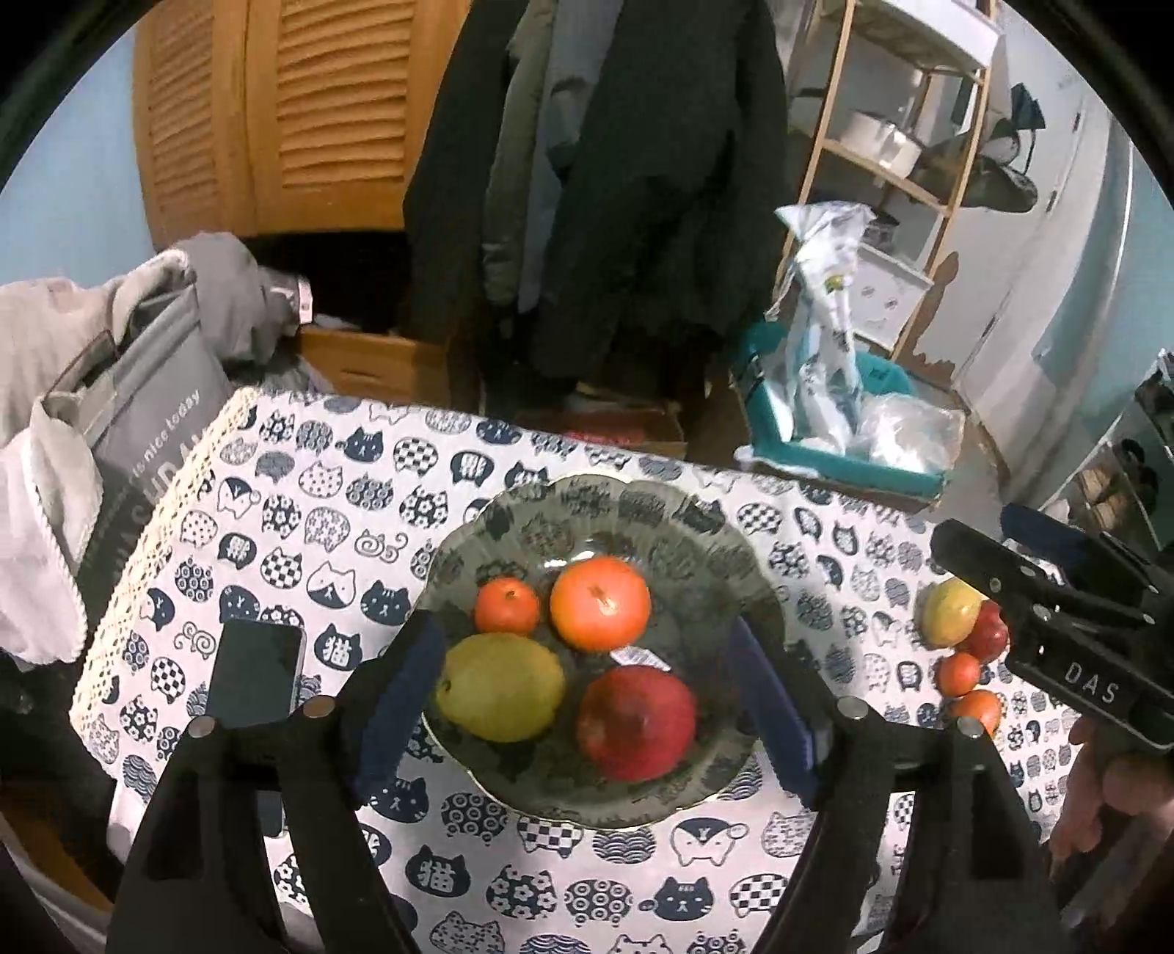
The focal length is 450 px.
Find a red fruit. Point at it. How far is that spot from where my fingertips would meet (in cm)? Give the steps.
Where the fingertips would meet: at (582, 612), depth ≈ 13.1 cm
Red fruit: at (507, 604), depth ≈ 28.2 cm
Ahead = object depth - fingertip depth = 28.2 - 13.1 = 15.1 cm
Right of the fingertips ≈ -4.9 cm
Down from the fingertips ≈ 3.5 cm
Distance = sqrt(ahead^2 + right^2 + down^2) = sqrt(15.1^2 + (-4.9)^2 + 3.5^2) = 16.3 cm
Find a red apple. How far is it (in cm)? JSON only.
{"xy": [637, 713], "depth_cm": 21.7}
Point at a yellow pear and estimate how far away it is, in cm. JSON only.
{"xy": [503, 687], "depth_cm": 22.8}
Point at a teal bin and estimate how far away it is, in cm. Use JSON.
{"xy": [882, 376], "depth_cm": 66.7}
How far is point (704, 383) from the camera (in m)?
0.698
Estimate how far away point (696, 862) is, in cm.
21.1
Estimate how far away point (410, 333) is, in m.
0.706
